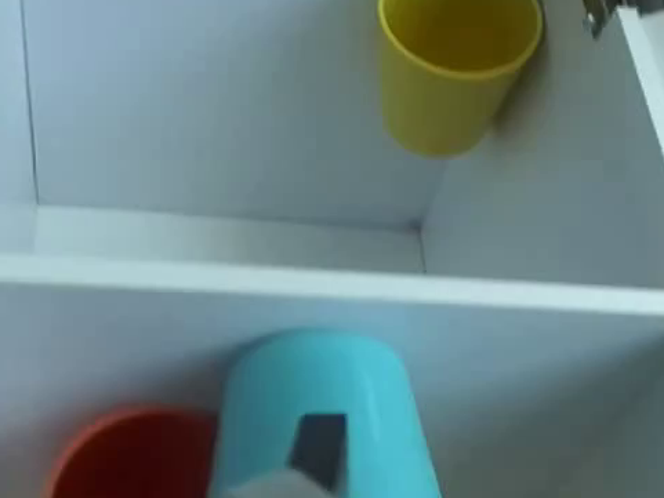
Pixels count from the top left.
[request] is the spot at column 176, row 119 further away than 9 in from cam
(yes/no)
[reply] yes
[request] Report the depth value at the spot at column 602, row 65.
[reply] 385 mm or so.
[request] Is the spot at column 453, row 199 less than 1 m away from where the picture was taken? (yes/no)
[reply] yes
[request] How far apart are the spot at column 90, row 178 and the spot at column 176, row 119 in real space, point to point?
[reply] Just about 70 mm.
